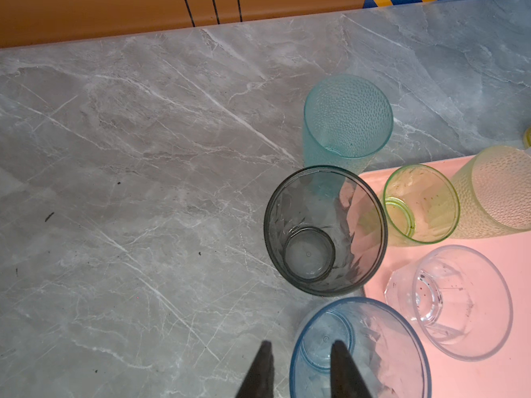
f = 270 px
<question>Should a rope on the pale blue tumbler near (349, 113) be pulled leftwards to centre it in the frame?</question>
<answer>yes</answer>
<question>For someone standing in front of the camera and facing it, is the pale blue tumbler to their right or left?</question>
<answer>left</answer>
